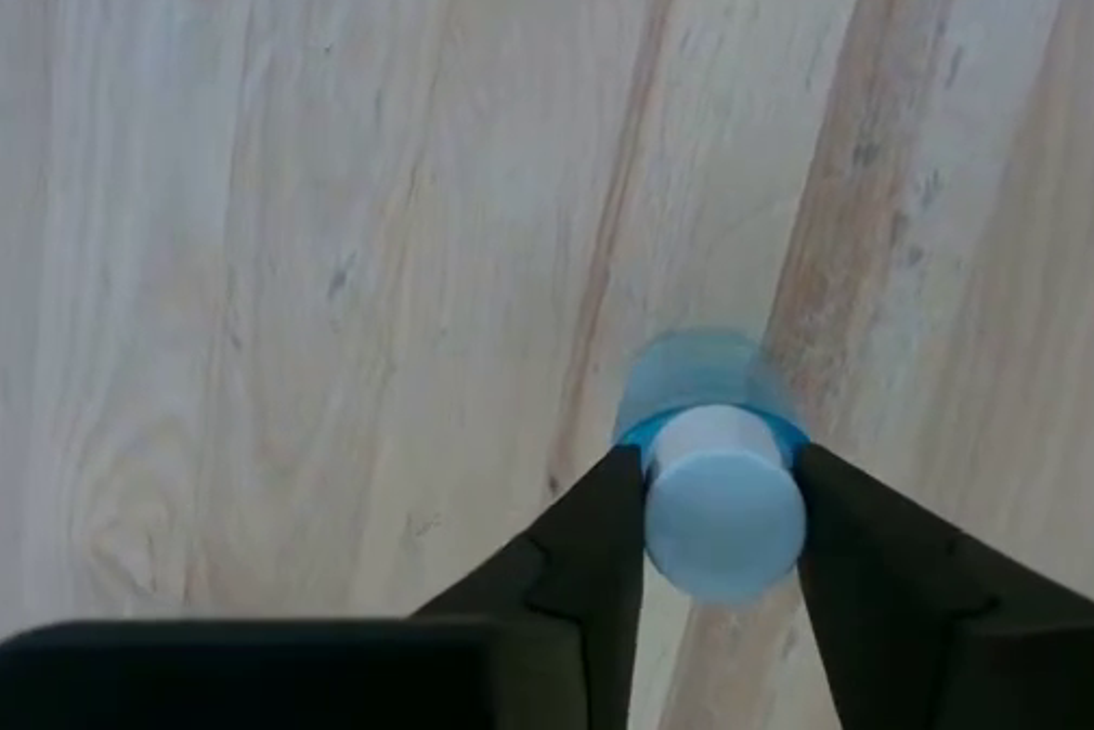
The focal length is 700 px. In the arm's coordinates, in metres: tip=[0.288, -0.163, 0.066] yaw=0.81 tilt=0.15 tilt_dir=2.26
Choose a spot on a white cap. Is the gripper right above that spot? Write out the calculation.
White cap: at (724, 505)
Spot straight below the gripper: (711, 469)
Error right in the picture ≈ 0.001 m
Error up in the picture ≈ 0.001 m
Picture right, in the arm's axes = (cos(yaw), sin(yaw)) = (cos(0.81), sin(0.81)) = (0.689, 0.724)
Picture up, in the arm's axes = (-sin(yaw), cos(yaw)) = (-0.724, 0.689)
Move = error right × picture right + error up × picture up = 0.001 × (0.689, 0.724) + 0.001 × (-0.724, 0.689) = (0.000, 0.001) m
New position = tip + move = (0.288, -0.163) + (0.000, 0.001) = (0.288, -0.162) m
Length of the move = √(0.000² + 0.001²) = 0.001 m
Lined up (within 0.02 m)? 0.001 < 0.02, so yes
